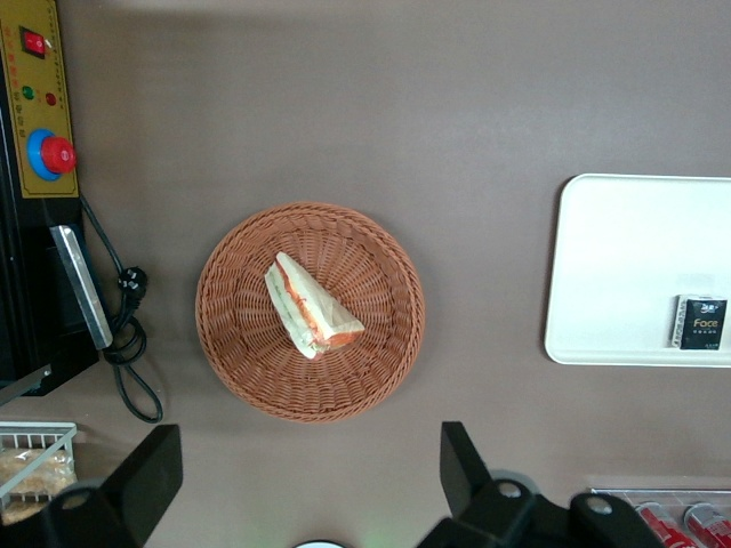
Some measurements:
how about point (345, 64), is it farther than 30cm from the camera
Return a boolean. True
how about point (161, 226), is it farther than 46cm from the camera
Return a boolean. True
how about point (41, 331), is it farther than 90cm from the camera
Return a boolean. False
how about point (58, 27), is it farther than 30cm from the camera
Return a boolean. True
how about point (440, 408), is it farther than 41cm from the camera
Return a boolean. True
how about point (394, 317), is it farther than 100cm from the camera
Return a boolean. False
